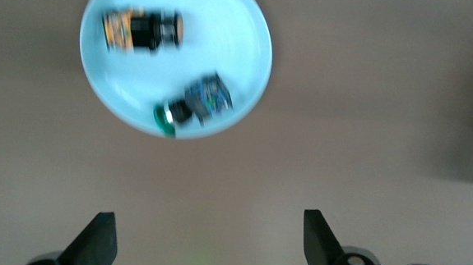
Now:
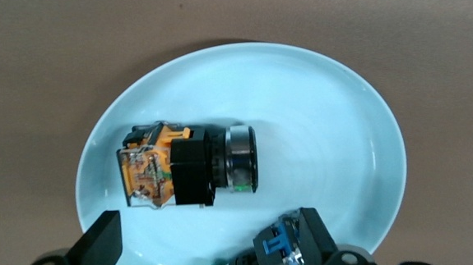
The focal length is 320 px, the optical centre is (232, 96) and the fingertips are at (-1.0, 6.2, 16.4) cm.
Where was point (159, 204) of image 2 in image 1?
[124, 51]
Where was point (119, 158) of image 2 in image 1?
[103, 21]
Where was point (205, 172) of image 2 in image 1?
[149, 34]
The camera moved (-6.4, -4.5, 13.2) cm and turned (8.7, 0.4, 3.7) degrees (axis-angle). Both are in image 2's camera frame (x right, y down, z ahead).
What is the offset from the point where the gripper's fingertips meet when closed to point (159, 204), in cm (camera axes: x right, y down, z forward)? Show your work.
Same point in image 1: (124, 51)
Lens distortion: small
Corrected for the turn = (124, 51) rotated by (-8.7, -0.4, -3.7) degrees = (121, 107)
Shift in y = 107 - 204 = -97 px
Pixels from centre = 107 - 96 = 11 px
Depth = (focal length * move down - pixels from centre * move ahead) / shift = (320 * (-4.5) - 11 * 13.2) / (-97) = (-1440 - 145.2) / (-97) = -1585.2 / (-97) = 16.3 cm
Right of the camera = (x - centre x) * depth / focal length = (159 - 232) * 16.3 / 320 = -3.7 cm
Down from the camera = (y - centre y) * depth / focal length = (204 - 96) * 16.3 / 320 = 5.5 cm
Offset = (right, down, depth) - fingertips = (-3.7, 5.5, 16.3) - (-1.0, 6.2, 16.4) = (-2.7, -0.7, -0.1) cm
Between the fingers? maybe
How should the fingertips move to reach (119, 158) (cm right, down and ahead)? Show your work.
Same point in image 1: (103, 21)
Lens distortion: small
Corrected for the turn = (103, 21) rotated by (-8.7, -0.4, -3.7) degrees = (100, 79)
Shift in y = 79 - 158 = -79 px
Pixels from centre = 79 - 96 = -17 px
Depth = (focal length * move down - pixels from centre * move ahead) / shift = (320 * (-4.5) - (-17) * 13.2) / (-79) = (-1440 - (-224.4)) / (-79) = -1215.6 / (-79) = 15.4 cm
Right of the camera = (x - centre x) * depth / focal length = (119 - 232) * 15.4 / 320 = -5.4 cm
Down from the camera = (y - centre y) * depth / focal length = (158 - 96) * 15.4 / 320 = 3.0 cm
Offset = (right, down, depth) - fingertips = (-5.4, 3.0, 15.4) - (-1.0, 6.2, 16.4) = (-4.4, -3.2, -1.0) cm
Between the fingers? no
